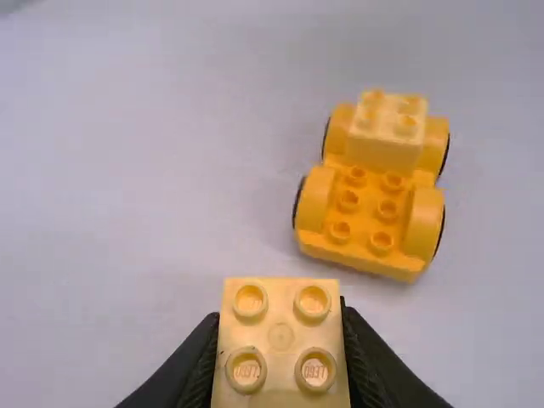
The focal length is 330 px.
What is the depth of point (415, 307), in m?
0.138
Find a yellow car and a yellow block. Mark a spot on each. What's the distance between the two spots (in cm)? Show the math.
Yellow car: at (369, 206), depth: about 14.4 cm
Yellow block: at (280, 344), depth: about 8.1 cm
Offset in the image plane: about 5.1 cm
Depth offset = 14.4 - 8.1 = 6.3 cm
Distance = sqrt(offset in the image plane^2 + depth offset^2) = sqrt(5.1^2 + 6.3^2) = 8.1 cm
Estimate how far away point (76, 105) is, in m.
0.242
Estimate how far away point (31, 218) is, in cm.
17.9
